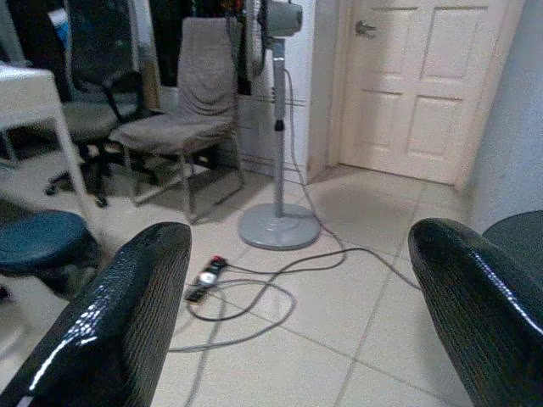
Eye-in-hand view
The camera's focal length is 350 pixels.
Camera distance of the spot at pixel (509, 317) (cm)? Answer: Roughly 6.3 centimeters
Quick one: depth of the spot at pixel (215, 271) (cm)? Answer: Roughly 126.0 centimeters
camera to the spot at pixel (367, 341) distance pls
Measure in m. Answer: Roughly 1.024 meters
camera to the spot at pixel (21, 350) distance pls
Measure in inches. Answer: Roughly 39.4 inches
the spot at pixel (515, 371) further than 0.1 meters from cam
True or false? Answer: False
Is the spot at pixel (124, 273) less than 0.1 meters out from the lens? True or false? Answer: True
